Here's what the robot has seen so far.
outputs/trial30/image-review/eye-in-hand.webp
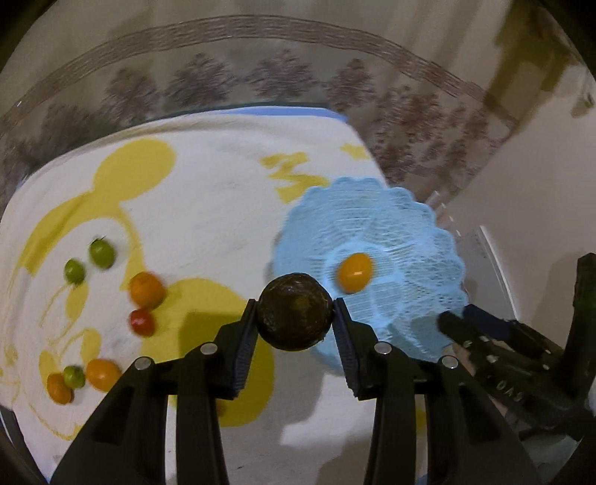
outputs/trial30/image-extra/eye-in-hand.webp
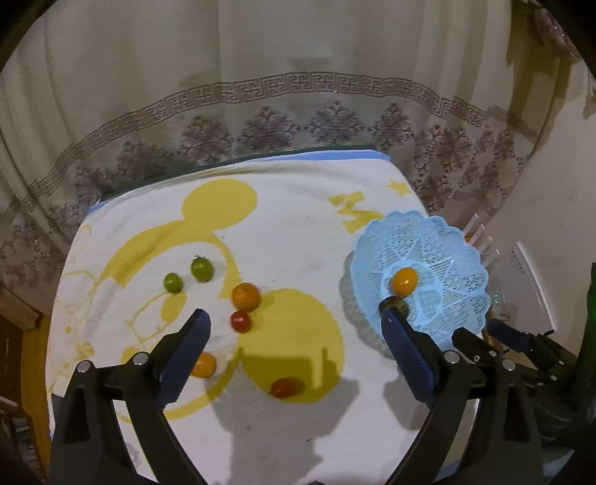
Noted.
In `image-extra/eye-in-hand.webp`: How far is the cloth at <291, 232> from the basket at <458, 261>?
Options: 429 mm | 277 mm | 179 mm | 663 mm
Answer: 277 mm
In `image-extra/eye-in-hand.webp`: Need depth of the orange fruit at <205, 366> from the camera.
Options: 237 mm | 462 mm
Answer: 237 mm
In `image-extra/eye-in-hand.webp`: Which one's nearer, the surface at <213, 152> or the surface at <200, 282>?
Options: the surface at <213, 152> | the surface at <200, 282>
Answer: the surface at <200, 282>
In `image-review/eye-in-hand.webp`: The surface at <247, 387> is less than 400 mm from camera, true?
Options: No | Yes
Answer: Yes
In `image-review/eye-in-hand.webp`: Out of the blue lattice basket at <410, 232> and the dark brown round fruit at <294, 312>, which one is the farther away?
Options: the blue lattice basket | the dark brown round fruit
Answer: the blue lattice basket
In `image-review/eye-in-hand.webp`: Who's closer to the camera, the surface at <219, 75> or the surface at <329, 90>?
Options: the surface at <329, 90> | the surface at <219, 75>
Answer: the surface at <219, 75>
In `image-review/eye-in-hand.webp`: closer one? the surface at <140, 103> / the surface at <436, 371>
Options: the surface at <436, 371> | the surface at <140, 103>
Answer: the surface at <436, 371>
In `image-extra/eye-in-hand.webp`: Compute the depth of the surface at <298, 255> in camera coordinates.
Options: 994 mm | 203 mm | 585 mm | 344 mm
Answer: 344 mm
